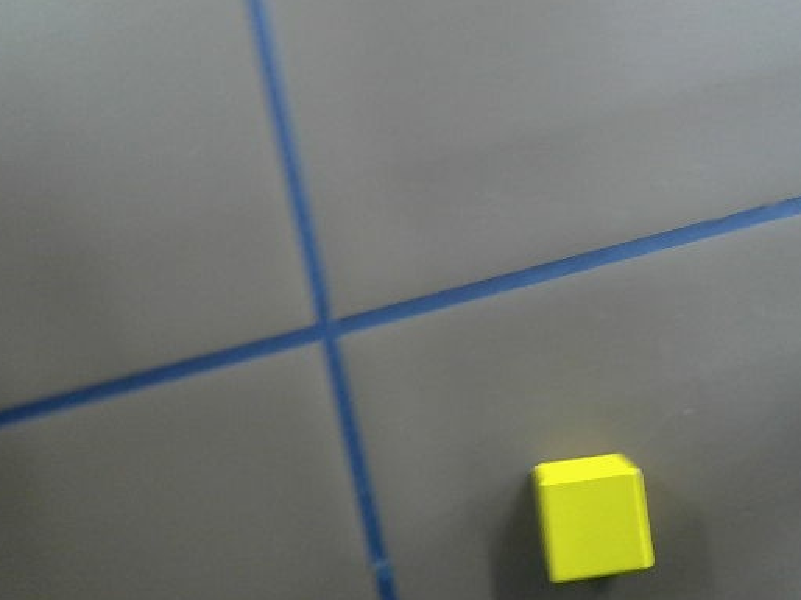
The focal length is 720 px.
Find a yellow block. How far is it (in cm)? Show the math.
Pixel: (591, 499)
Edges: (541, 524), (646, 508)
Apparent span = sqrt((646 - 541)**2 + (524 - 508)**2) = 106 px
Physical span ~ 5.2 cm
Depth = focal length * physical span / apparent span = 720 * 5.2 / 106 = 35.3 cm
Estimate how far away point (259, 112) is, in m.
0.429
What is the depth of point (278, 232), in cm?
42.3
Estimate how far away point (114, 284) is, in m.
0.420
